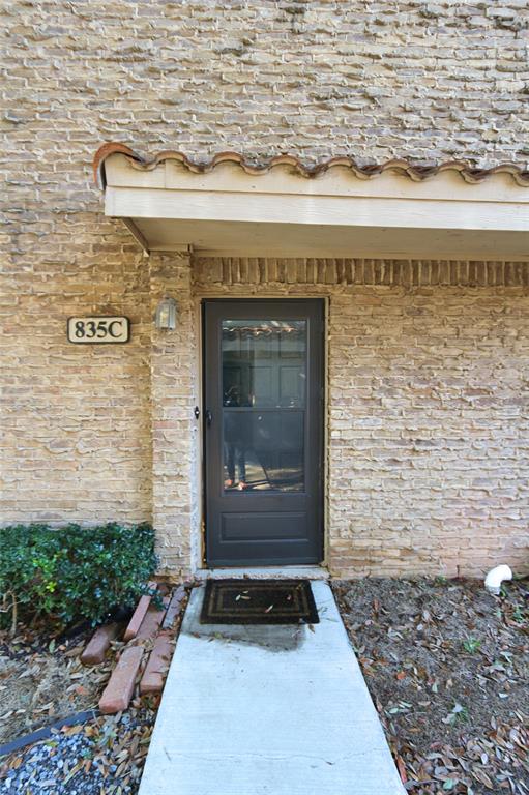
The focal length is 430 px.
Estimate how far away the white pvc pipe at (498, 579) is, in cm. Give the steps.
Endpoints: (508, 566), (487, 590)
Physical size ≈ 25.9 cm
Size in the image = sqrt((508 - 487)^2 + (590 - 566)^2) = 32 px
Distance = focal length * physical size / size in the image = 430 * 25.9 / 32 = 348.0 cm
